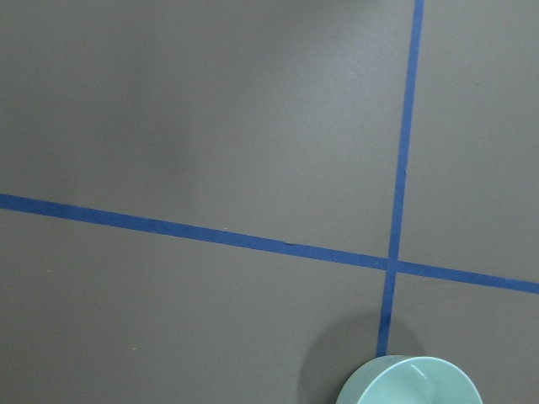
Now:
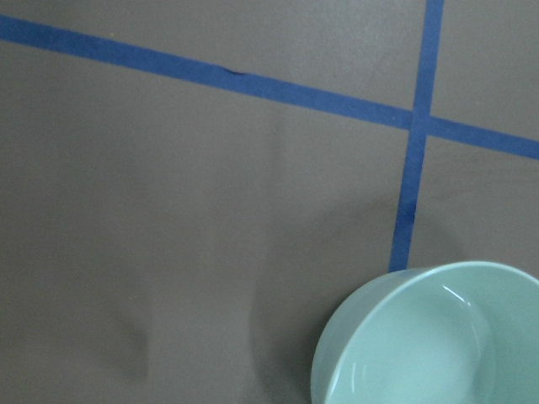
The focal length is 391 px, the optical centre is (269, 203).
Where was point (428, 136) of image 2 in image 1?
[397, 273]
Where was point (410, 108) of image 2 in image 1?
[386, 257]
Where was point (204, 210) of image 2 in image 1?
[272, 324]
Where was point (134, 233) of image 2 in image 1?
[235, 339]
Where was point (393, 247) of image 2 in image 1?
[378, 340]
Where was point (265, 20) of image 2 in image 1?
[305, 213]
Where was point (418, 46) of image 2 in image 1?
[390, 221]
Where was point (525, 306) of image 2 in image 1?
[451, 378]
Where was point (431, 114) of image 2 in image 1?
[398, 259]
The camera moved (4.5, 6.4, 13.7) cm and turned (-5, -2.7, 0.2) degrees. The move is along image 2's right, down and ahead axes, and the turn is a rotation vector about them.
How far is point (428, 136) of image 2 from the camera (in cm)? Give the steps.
Same point in image 1: (397, 273)
Lens distortion: small
With the camera's turn undone = (397, 273) rotated by (5, 2.7, -0.2) degrees = (416, 239)
Disparity in y = 239 - 136 = 103 px
Pixels from centre = 239 - 203 = 36 px
Depth = (focal length * move down - pixels from centre * move ahead) / disparity = (391 * 6.4 - 36 * 13.7) / 103 = (2502.4 - 493.2) / 103 = 2009.2 / 103 = 19.5 cm
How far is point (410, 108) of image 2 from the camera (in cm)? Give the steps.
Same point in image 1: (386, 257)
Lens distortion: small
With the camera's turn undone = (386, 257) rotated by (5, 2.7, -0.2) degrees = (405, 223)
Disparity in y = 223 - 108 = 115 px
Pixels from centre = 223 - 203 = 20 px
Depth = (focal length * move down - pixels from centre * move ahead) / disparity = (391 * 6.4 - 20 * 13.7) / 115 = (2502.4 - 274) / 115 = 2228.4 / 115 = 19.4 cm
